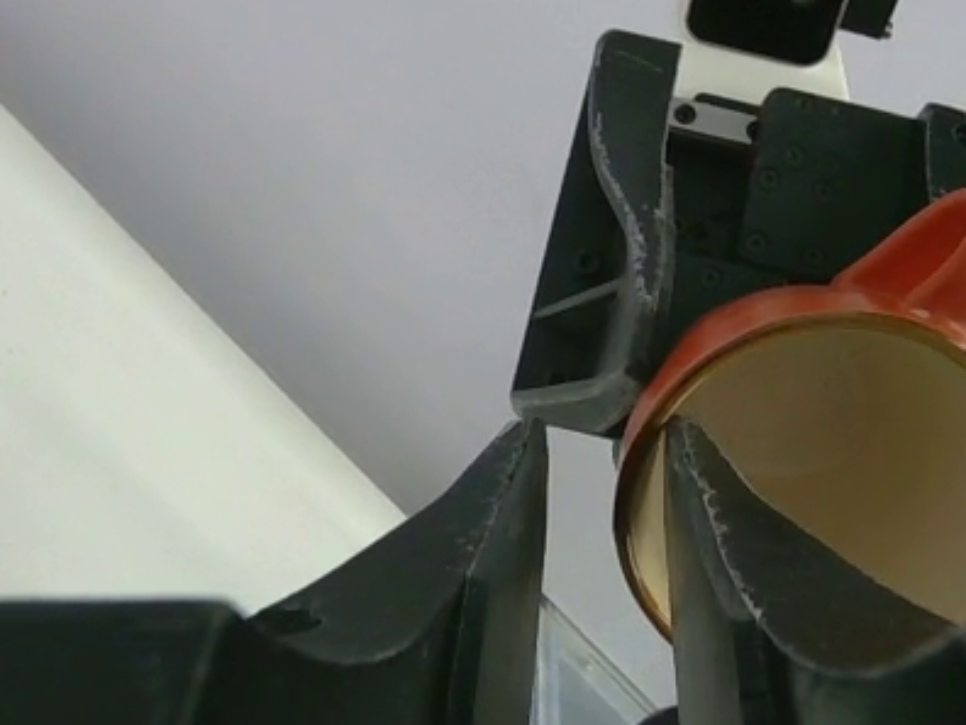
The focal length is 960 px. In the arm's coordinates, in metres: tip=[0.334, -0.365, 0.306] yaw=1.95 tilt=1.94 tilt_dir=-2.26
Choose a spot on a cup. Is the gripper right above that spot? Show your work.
Cup: at (850, 394)
Where the gripper would land: (599, 439)
Error right in the picture ≈ 0.016 m
Error up in the picture ≈ -0.006 m (measured in the arm's xy plane; from this camera angle, the point appears above the landing spot)
Picture right, in the arm's axes = (cos(yaw), sin(yaw)) = (cos(1.95), sin(1.95)) = (-0.370, 0.929)
Picture up, in the arm's axes = (-sin(yaw), cos(yaw)) = (-0.929, -0.370)
Move = error right × picture right + error up × picture up = 0.016 × (-0.370, 0.929) + (-0.006) × (-0.929, -0.370) = (0.000, 0.017) m
New position = tip + move = (0.334, -0.365) + (0.000, 0.017) = (0.334, -0.348) m
Length of the move = √(0.000² + 0.017²) = 0.017 m
Lined up (within 0.02 m)? 0.017 < 0.02, so yes
